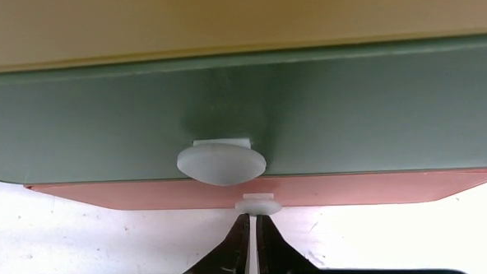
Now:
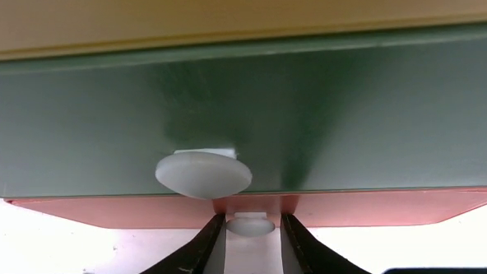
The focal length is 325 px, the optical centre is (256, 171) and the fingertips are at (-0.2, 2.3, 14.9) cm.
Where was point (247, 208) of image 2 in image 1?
[255, 189]
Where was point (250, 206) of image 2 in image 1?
[258, 187]
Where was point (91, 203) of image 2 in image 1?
[107, 188]
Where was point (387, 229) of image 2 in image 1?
[389, 206]
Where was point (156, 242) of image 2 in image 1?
[166, 222]
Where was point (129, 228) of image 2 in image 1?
[141, 209]
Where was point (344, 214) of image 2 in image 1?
[348, 194]
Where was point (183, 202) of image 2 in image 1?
[196, 185]
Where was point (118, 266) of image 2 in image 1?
[131, 245]
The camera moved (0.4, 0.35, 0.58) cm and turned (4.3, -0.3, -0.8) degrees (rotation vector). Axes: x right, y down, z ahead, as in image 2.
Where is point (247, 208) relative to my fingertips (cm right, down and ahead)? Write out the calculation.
Match in image 1: (255, 189)
Lens distortion: small
Without the rotation = (255, 189) rotated by (-4.3, 0.3, 0.8) degrees = (256, 214)
Disparity in x = 256 - 247 = 9 px, too small to triangulate
Estimated depth: about 13.7 cm
Right of the camera = (x - centre x) * depth / focal length = (247 - 256) * 13.7 / 325 = -0.4 cm
Down from the camera = (y - centre y) * depth / focal length = (208 - 171) * 13.7 / 325 = 1.6 cm
From the fingertips = (right, down, depth) - fingertips = (-0.4, 1.6, 13.7) - (-0.2, 2.3, 14.9) = (-0.2, -0.7, -1.2) cm
Between the fingers? maybe
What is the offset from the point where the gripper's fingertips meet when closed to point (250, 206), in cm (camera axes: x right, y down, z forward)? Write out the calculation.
Match in image 1: (258, 187)
Lens distortion: small
Without the rotation = (258, 187) rotated by (-4.3, 0.3, 0.8) degrees = (259, 212)
Disparity in x = 259 - 250 = 9 px, too small to triangulate
Estimated depth: about 13.4 cm
Right of the camera = (x - centre x) * depth / focal length = (250 - 256) * 13.4 / 325 = -0.2 cm
Down from the camera = (y - centre y) * depth / focal length = (206 - 171) * 13.4 / 325 = 1.4 cm
From the fingertips = (right, down, depth) - fingertips = (-0.2, 1.4, 13.4) - (-0.2, 2.3, 14.9) = (0.0, -0.9, -1.5) cm
Between the fingers? maybe
